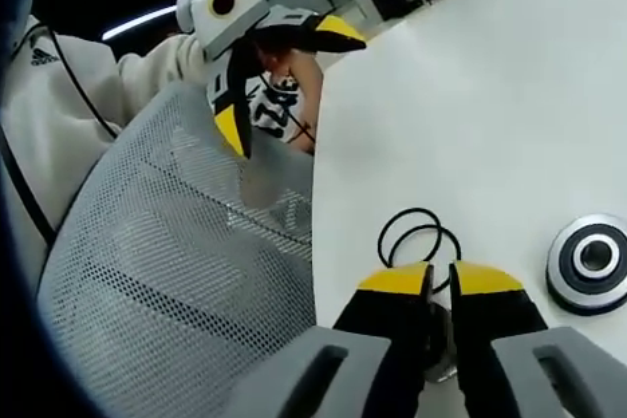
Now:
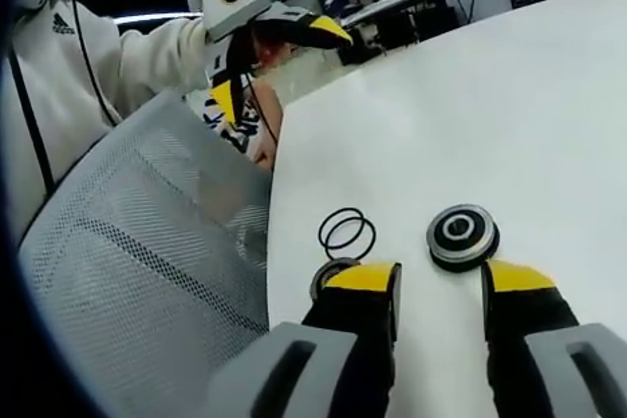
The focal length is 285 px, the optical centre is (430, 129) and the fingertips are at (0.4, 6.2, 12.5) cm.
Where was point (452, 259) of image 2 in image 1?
[587, 305]
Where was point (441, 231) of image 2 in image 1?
[569, 260]
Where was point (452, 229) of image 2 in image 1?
[585, 259]
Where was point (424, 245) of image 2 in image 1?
[539, 275]
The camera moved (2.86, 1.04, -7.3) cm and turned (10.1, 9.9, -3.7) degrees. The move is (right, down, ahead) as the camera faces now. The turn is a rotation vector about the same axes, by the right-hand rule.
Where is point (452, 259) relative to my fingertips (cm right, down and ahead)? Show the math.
Match in image 1: (587, 305)
Lens distortion: too large to triangulate
Estimated depth ≈ 14.9 cm
Right of the camera ≈ 1.2 cm
Down from the camera ≈ 7.3 cm
Offset = (right, down, depth) − fingertips = (1.2, 7.3, 14.9) − (0.4, 6.2, 12.5) = (0.8, 1.1, 2.4) cm
Between the fingers? no
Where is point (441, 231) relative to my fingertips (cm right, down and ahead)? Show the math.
Match in image 1: (569, 260)
Lens distortion: too large to triangulate
Estimated depth ≈ 16.5 cm
Right of the camera ≈ 0.7 cm
Down from the camera ≈ 6.2 cm
Offset = (right, down, depth) − fingertips = (0.7, 6.2, 16.5) − (0.4, 6.2, 12.5) = (0.3, 0.0, 4.0) cm
Between the fingers? no
